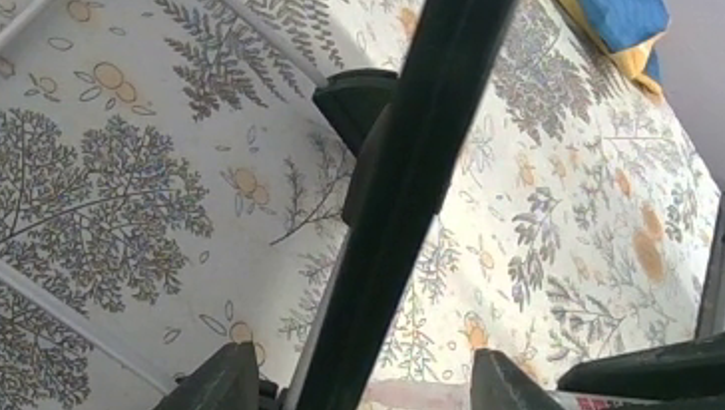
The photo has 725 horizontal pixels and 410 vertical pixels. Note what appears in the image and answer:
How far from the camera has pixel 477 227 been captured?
42.1cm

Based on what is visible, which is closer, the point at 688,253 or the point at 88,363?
the point at 88,363

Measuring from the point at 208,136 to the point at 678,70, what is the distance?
2.040ft

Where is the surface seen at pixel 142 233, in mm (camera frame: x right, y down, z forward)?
(-69, 9, 269)

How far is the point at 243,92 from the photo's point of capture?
0.334 meters

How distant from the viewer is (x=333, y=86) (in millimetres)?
361

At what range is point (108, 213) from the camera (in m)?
0.262

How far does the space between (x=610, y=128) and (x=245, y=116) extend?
0.367 m

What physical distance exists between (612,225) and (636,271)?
3.3 centimetres

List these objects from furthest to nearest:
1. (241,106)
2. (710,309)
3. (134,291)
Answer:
(710,309) → (241,106) → (134,291)

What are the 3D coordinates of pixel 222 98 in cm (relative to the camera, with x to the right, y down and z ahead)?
(-5.2, -3.9, 32.3)

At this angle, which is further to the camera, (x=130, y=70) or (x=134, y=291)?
(x=130, y=70)

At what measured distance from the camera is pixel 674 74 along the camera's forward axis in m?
0.812

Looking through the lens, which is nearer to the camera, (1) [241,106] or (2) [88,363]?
(2) [88,363]

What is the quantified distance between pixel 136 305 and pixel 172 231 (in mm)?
31

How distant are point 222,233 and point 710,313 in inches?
17.44

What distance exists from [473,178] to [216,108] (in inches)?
6.50

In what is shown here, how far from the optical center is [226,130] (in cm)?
31.7

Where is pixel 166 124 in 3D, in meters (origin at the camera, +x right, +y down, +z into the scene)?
(-0.067, -0.027, 0.296)

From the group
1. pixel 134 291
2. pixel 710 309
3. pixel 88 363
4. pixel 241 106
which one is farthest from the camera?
pixel 710 309

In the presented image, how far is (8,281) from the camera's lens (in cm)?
22.9

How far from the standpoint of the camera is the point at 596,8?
625mm

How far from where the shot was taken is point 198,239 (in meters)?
0.284
